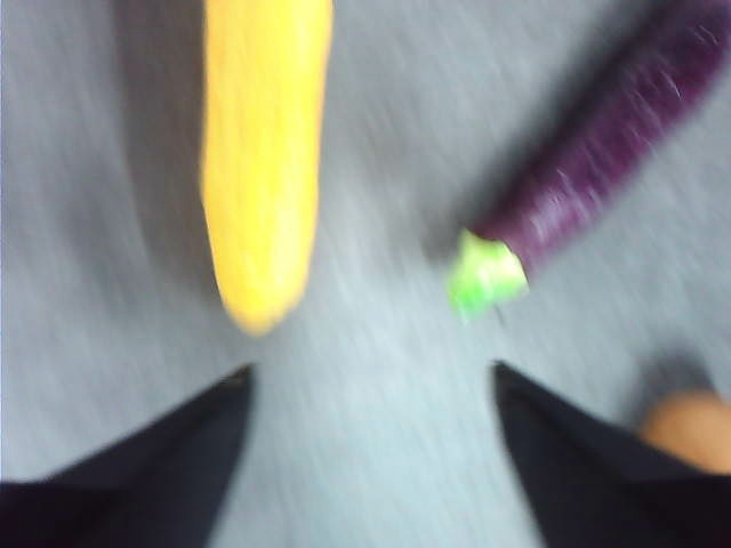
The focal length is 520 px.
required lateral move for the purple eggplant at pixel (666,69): Right
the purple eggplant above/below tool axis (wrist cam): Up: 76 mm
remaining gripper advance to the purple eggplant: 106 mm
